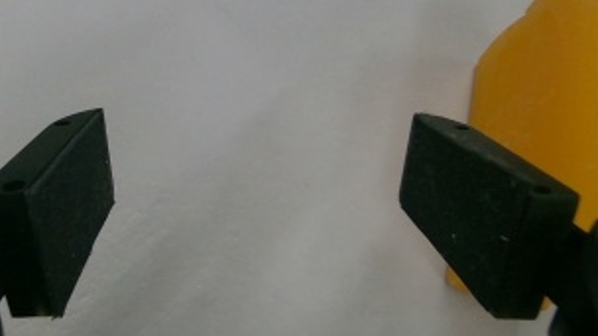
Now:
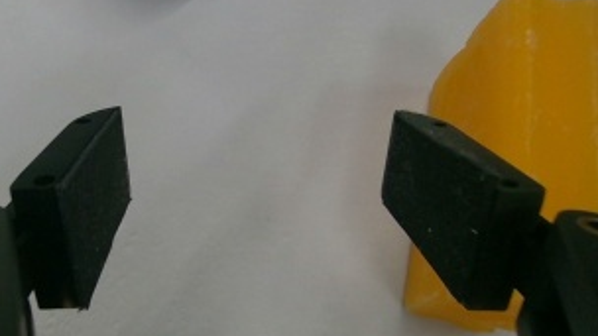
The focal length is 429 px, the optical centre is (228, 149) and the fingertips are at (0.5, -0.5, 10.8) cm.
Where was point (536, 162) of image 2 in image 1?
out of view
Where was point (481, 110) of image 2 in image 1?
[550, 74]
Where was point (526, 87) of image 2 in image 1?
out of view
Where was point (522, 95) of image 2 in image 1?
out of view
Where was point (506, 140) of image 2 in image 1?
[585, 102]
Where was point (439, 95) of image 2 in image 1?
[490, 66]
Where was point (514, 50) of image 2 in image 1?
[594, 8]
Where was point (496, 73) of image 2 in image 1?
[571, 34]
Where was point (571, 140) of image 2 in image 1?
out of view
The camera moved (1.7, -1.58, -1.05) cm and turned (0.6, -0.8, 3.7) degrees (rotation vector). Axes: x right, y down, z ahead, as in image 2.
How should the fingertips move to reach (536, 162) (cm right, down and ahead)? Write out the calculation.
In image 1: out of view, so can't triangulate
Estimated depth ≈ 12.0 cm
Right of the camera = (x - centre x) · depth / focal length = (536 - 228) · 12.0 / 429 = 8.6 cm
Down from the camera = (y - centre y) · depth / focal length = (162 - 149) · 12.0 / 429 = 0.4 cm
From the fingertips = (right, down, depth) - fingertips = (8.6, 0.4, 12.0) - (0.5, -0.5, 10.8) = (8.1, 0.9, 1.2) cm
Would the fingertips close on that exact spot? no
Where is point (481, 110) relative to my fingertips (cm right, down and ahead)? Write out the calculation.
In image 1: (550, 74)
Lens distortion: small
Corrected for the turn = (550, 74) rotated by (-0.6, 0.8, -3.7) degrees = (553, 57)
Parallax in x = 553 - 481 = 72 px
Pixels from centre = 553 - 228 = 325 px
Depth = (focal length · move right - pixels from centre · move ahead) / parallax = (429 · 1.7 - 325 · (-1.05)) / 72 = (729.3 - (-341.25)) / 72 = 1070.55 / 72 = 14.9 cm
Right of the camera = (x - centre x) · depth / focal length = (481 - 228) · 14.9 / 429 = 8.8 cm
Down from the camera = (y - centre y) · depth / focal length = (110 - 149) · 14.9 / 429 = -1.4 cm
From the fingertips = (right, down, depth) - fingertips = (8.8, -1.4, 14.9) - (0.5, -0.5, 10.8) = (8.3, -0.9, 4.1) cm
Would the fingertips close on that exact spot? no
